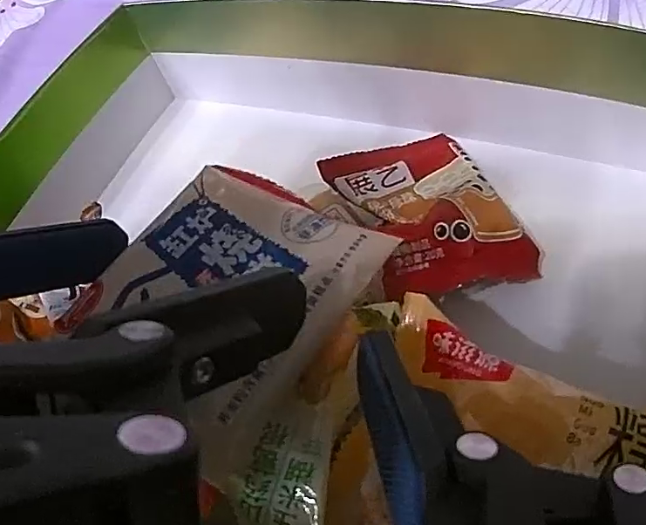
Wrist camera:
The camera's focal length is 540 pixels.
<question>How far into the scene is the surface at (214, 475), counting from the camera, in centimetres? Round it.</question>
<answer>Close to 12 centimetres.</answer>
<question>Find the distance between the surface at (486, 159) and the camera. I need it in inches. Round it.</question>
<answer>Around 9 inches.</answer>
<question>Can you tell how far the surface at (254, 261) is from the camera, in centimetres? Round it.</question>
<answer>Roughly 14 centimetres from the viewpoint.</answer>
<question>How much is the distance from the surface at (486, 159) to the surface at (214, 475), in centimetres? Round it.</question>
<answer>Estimated: 17 centimetres.</answer>
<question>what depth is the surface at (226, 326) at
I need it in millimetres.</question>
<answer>Close to 95 millimetres.</answer>
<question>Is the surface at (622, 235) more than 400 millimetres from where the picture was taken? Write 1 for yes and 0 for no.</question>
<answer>0</answer>
